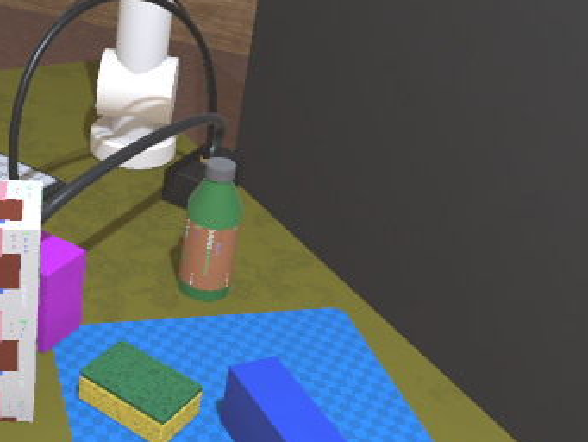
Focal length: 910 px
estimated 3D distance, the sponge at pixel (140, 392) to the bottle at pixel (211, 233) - 21 cm.
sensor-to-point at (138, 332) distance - 91 cm.
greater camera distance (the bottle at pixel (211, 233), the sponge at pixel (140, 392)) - The bottle.
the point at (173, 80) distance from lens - 117 cm.
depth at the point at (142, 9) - 113 cm.
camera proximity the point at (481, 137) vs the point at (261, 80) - The point at (481, 137).
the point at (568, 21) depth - 114 cm.
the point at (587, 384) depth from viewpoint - 121 cm.
